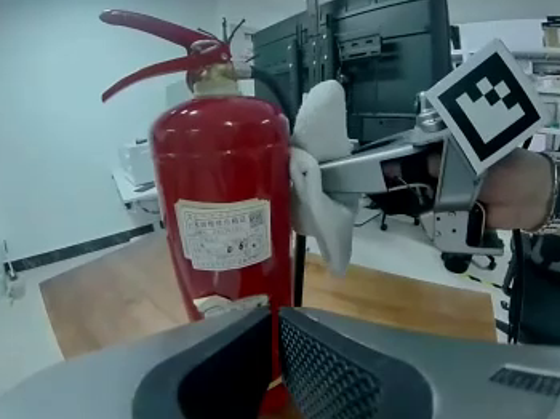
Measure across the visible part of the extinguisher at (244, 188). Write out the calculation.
True size ≈ 10.9 cm
Edge pixels: (164, 220), (288, 171)
Apparent size = √((288 − 164)² + (220 − 171)²) = 133 px
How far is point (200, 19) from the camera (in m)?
2.256
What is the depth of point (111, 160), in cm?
202.2
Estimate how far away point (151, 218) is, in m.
2.335
